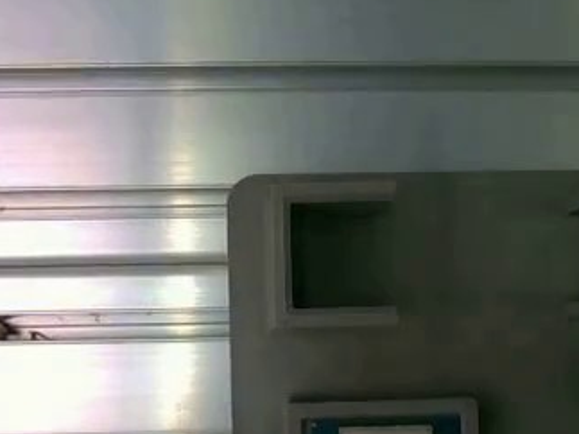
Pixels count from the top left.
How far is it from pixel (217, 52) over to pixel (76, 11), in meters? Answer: approximately 0.048 m
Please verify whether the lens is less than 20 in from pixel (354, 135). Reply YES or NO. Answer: YES
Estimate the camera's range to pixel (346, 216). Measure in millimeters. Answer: approximately 221 mm
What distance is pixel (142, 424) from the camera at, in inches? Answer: approximately 8.9 in
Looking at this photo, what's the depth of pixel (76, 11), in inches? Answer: approximately 9.5 in
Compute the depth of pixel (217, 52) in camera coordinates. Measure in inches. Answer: approximately 9.4 in
